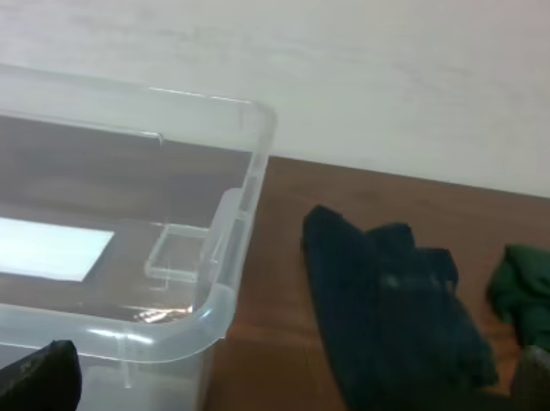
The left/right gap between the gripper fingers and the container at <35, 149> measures 9 in left.
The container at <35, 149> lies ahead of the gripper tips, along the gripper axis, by 12 in.
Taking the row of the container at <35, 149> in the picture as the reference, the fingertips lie below it.
